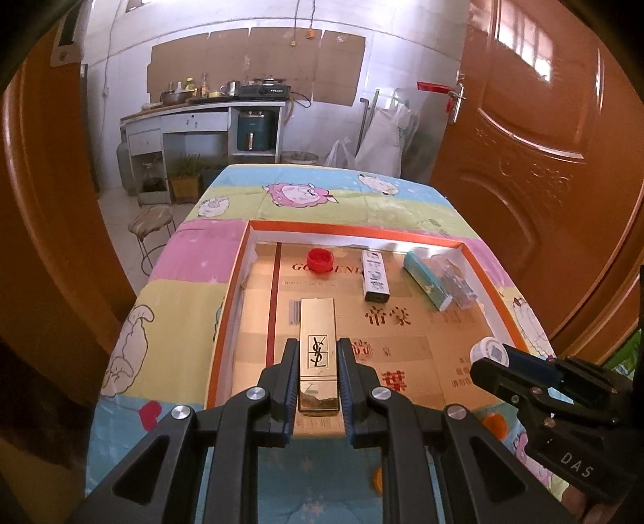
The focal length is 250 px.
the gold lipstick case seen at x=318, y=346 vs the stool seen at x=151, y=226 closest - the gold lipstick case
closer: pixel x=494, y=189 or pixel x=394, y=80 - pixel x=494, y=189
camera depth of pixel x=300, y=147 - 178 centimeters
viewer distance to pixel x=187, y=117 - 115 centimeters
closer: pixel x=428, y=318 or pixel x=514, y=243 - pixel x=428, y=318
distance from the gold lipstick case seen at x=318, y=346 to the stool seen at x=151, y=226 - 117 centimeters
